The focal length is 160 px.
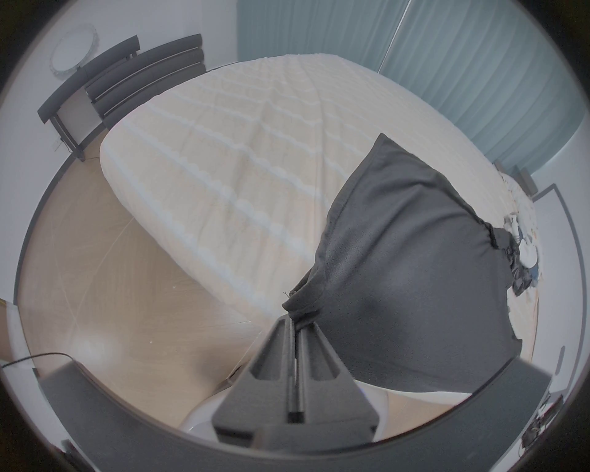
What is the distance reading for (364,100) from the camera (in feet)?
1.250

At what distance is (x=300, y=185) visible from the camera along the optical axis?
0.214 metres

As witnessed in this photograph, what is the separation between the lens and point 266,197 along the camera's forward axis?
0.202 m

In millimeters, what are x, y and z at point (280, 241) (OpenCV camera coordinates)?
(-17, 7, 184)

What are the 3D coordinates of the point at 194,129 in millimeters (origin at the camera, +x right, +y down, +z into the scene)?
(-188, -200, 233)

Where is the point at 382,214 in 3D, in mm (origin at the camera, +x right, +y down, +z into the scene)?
(113, -28, 189)

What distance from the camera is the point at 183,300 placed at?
0.497 meters

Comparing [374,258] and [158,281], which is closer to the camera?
[374,258]

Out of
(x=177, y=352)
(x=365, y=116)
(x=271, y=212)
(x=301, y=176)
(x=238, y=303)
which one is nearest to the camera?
(x=238, y=303)

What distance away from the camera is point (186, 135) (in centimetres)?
22.5

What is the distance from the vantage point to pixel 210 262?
6.70 inches

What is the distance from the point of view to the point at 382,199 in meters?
0.203

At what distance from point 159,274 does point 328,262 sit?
0.683 meters

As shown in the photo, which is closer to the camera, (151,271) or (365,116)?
(365,116)

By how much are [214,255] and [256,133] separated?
0.696 ft

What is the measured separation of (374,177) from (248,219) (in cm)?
19.0

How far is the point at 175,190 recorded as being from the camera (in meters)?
0.187

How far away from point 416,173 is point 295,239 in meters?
0.245

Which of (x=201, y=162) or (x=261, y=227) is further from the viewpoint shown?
(x=201, y=162)

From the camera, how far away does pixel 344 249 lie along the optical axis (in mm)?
166

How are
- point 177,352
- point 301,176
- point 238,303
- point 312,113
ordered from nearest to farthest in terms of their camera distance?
point 238,303, point 301,176, point 312,113, point 177,352

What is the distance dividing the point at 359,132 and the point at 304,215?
0.253 meters
